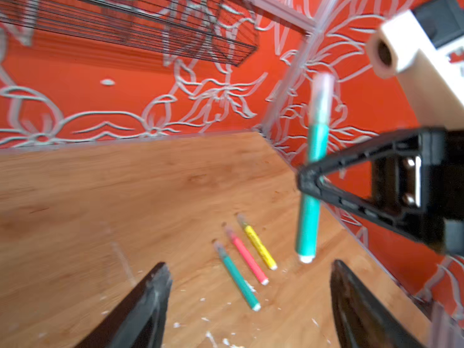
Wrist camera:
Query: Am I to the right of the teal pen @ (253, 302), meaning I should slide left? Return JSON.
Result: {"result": false}
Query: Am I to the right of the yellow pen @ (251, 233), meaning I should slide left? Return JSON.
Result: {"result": false}
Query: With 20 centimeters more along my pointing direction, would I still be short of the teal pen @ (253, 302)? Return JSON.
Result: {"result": false}
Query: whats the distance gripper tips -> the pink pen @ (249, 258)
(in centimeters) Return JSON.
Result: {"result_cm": 37.1}
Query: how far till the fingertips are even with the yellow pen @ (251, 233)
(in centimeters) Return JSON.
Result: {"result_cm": 28.8}
